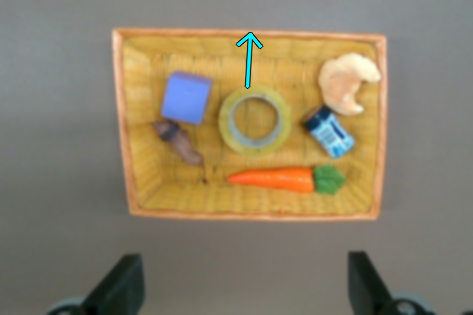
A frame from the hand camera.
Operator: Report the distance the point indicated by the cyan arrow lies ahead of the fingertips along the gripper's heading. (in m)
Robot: 0.348 meters
